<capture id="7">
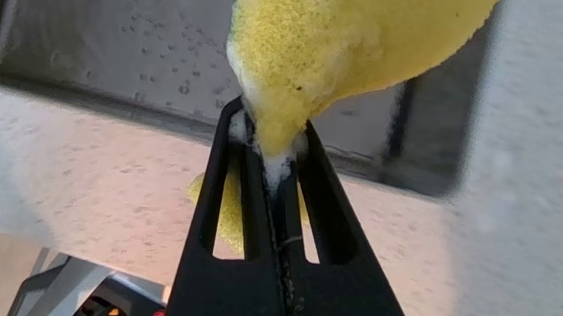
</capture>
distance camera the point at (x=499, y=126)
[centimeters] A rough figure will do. about 32 cm
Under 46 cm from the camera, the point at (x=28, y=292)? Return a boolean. false
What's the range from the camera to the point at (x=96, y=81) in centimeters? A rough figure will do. about 55 cm
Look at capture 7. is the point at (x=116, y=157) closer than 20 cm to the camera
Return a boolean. false
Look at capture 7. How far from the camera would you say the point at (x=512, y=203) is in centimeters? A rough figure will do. about 32 cm
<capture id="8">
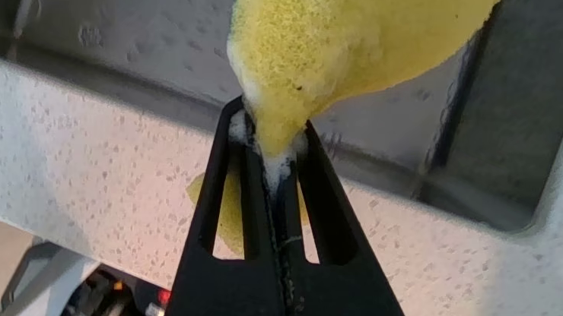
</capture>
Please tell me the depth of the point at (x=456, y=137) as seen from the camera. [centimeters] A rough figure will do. about 49 cm
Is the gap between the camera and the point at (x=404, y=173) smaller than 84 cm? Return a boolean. true
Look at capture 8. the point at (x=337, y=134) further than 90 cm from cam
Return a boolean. false
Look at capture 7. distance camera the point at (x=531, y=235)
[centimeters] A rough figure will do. about 32 cm
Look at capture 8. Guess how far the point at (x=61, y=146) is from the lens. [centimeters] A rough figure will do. about 31 cm
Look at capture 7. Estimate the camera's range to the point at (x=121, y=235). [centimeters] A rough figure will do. about 33 cm
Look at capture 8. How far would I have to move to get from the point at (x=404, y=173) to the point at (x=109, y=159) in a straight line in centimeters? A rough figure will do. about 31 cm
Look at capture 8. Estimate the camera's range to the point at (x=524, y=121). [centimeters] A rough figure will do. about 36 cm
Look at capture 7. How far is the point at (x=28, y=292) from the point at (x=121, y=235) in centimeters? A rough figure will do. about 87 cm
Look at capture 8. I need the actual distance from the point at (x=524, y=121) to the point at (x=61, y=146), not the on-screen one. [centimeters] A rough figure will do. about 32 cm
